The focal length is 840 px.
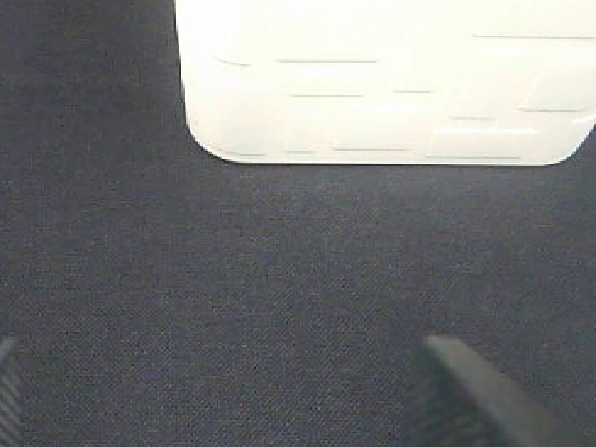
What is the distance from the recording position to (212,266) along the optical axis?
1.344 feet

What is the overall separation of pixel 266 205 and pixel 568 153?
16.1 centimetres

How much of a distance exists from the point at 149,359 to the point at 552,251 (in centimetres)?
20.4

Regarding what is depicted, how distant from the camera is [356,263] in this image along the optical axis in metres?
0.42

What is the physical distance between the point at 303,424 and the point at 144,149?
0.17m

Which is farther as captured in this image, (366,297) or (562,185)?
(562,185)

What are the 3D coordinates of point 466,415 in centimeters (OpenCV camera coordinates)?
(2.0, 2.3, 10.7)

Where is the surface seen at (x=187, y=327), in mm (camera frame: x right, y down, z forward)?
(-51, 48, 389)

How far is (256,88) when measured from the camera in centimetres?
39.7

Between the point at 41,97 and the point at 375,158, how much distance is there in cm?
18.8

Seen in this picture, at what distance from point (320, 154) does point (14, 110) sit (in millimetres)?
171

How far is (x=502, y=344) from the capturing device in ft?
1.32

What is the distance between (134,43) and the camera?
49.3 centimetres

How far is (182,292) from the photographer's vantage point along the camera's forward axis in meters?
0.40

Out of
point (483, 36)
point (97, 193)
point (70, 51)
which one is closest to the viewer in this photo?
point (483, 36)

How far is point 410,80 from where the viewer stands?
1.308 feet

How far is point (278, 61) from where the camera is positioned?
0.38m

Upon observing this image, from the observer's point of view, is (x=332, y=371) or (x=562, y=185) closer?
(x=332, y=371)

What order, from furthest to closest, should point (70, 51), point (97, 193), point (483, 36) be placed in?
point (70, 51)
point (97, 193)
point (483, 36)

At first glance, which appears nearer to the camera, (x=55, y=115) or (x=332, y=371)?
(x=332, y=371)

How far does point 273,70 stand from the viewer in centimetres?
38.6

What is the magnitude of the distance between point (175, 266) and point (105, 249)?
0.04m

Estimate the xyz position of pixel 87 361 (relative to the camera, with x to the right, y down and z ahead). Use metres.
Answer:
(-0.094, 0.062, 0.374)
